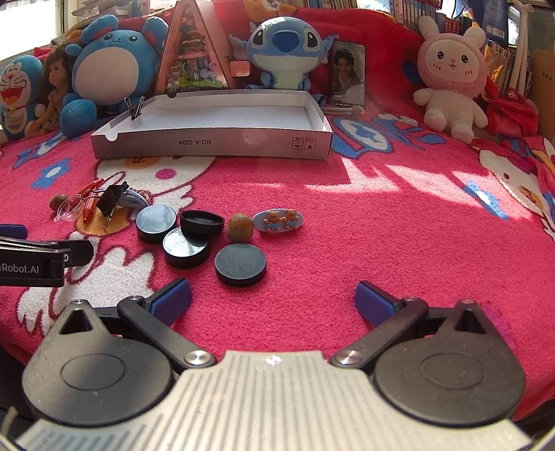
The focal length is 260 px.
Which word wrongly describes where the brown ball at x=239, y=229 is relative to the phone, left or right? Answer: right
Suppose the picture is reflected across a vertical line. Would the brown ball then sit to the left or right of the phone? Answer: right
In a depth map from this camera where larger values mean farther, would the brown ball have a larger value than the phone? Answer: no
If a grayscale depth render shows close things white and distant things black, which would be whiter, the phone or the brown ball? Answer: the brown ball
Rotate this image 180 degrees: would the brown ball then appear higher than the phone? Answer: yes
